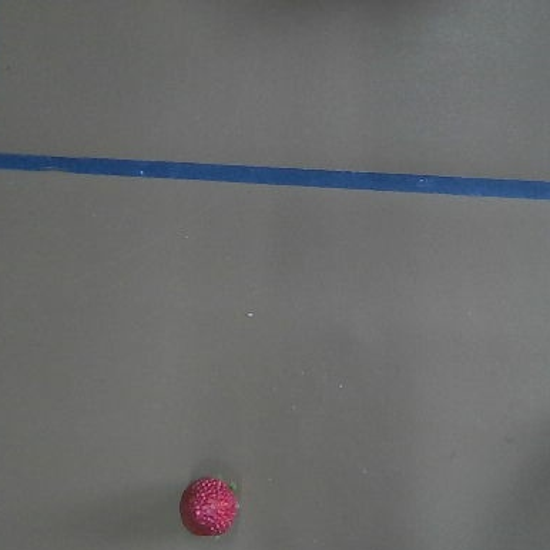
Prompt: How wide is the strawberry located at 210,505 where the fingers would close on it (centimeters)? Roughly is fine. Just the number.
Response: 3

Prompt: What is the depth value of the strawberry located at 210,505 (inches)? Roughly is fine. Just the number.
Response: 14

